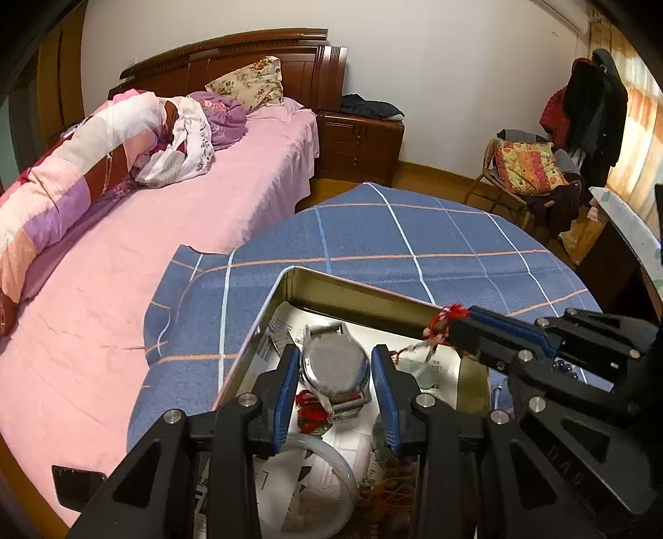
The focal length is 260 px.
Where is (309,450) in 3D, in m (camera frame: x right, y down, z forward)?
(-0.015, 0.100, 0.133)

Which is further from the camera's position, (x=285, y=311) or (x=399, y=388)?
(x=285, y=311)

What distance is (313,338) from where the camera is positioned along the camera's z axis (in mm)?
122

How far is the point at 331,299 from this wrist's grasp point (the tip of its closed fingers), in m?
0.063

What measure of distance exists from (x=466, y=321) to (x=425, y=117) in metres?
2.017

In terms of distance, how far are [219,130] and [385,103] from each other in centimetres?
120.4

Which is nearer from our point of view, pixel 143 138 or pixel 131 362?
pixel 131 362

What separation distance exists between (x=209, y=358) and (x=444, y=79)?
2.103 metres

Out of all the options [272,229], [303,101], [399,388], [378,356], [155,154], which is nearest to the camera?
[399,388]

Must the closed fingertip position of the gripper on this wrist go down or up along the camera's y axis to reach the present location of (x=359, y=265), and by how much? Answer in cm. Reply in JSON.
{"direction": "up", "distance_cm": 5.4}

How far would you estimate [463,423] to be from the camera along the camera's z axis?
6.8cm

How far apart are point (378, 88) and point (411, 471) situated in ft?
6.589

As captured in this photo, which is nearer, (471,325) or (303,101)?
(471,325)

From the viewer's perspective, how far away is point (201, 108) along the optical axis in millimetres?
716

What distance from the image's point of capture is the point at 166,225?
18.98 inches

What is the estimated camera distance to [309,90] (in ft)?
4.078

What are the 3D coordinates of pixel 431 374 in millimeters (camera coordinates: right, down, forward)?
(73, 66, 174)

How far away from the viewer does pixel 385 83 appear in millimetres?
1366

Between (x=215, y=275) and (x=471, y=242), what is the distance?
296 mm

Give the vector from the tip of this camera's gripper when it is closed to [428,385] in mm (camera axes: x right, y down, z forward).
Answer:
(69, 38, 37)

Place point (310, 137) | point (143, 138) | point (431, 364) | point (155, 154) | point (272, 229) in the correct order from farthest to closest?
point (310, 137)
point (155, 154)
point (143, 138)
point (272, 229)
point (431, 364)

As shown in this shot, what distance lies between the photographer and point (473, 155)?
170.5cm

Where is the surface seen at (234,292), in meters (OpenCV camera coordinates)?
(-0.082, 0.005, 0.199)

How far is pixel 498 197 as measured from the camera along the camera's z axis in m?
1.395

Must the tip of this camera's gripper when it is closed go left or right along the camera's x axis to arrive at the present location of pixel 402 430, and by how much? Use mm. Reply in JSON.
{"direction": "right", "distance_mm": 21}

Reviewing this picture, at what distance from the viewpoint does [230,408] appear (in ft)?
0.233

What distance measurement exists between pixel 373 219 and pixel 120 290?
45.6cm
